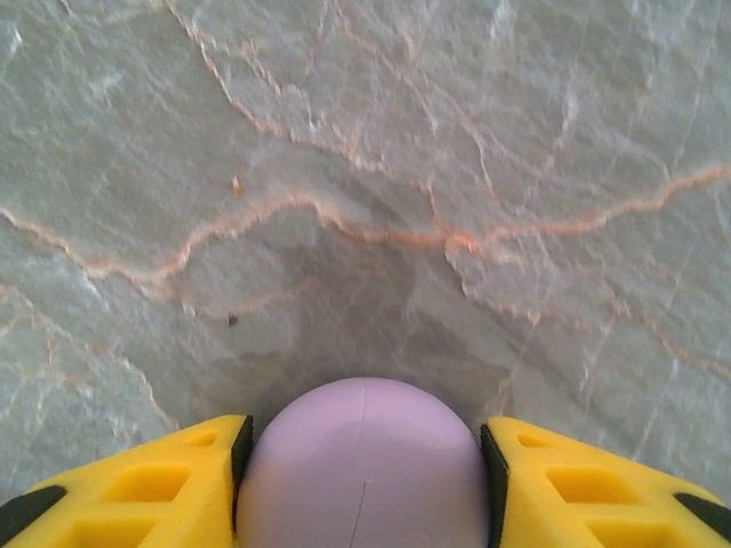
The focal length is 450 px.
Query: Quick one: depth of the spot at pixel (x=559, y=59)?
A. 61 millimetres
B. 100 millimetres
Result: B. 100 millimetres
Query: Please tell me the depth of the spot at pixel (x=87, y=19) as seen from the camera.
A. 24 millimetres
B. 38 millimetres
C. 61 millimetres
D. 97 millimetres
Result: D. 97 millimetres
Query: In this picture, how far from the camera is the spot at pixel (x=688, y=345)?
A. 27 millimetres
B. 53 millimetres
C. 14 millimetres
D. 101 millimetres
Result: D. 101 millimetres
Query: How far away does the spot at pixel (x=604, y=491) sit from the point where this was shot?
A. 37 millimetres
B. 68 millimetres
Result: B. 68 millimetres
Query: What is the distance between the spot at pixel (x=559, y=59) and the spot at pixel (x=87, y=19), measured point to point?
A. 24 millimetres
B. 64 millimetres
C. 39 millimetres
D. 104 millimetres
Result: D. 104 millimetres
Query: Where along the depth axis is the spot at pixel (x=690, y=23), counting from the camera?
A. 100 millimetres
B. 209 millimetres
C. 436 millimetres
D. 48 millimetres
Result: A. 100 millimetres
